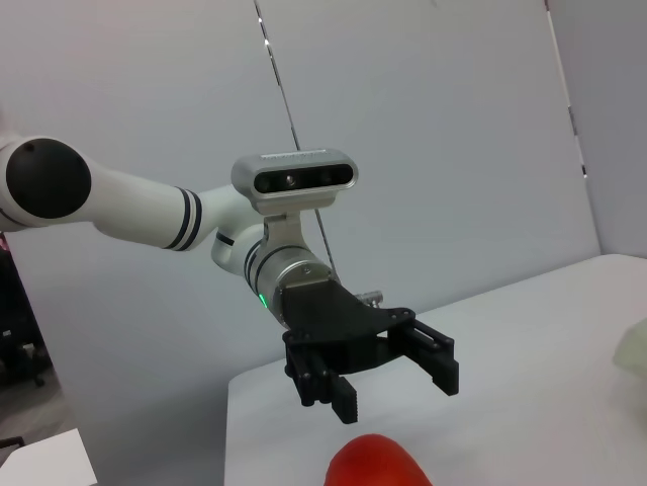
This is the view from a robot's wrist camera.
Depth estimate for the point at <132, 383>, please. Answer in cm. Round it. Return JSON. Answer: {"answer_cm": 84}
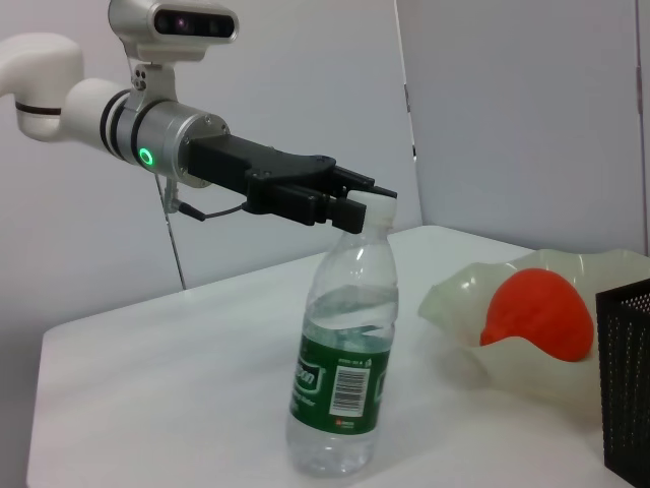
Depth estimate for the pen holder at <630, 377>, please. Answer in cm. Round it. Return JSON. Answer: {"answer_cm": 33}
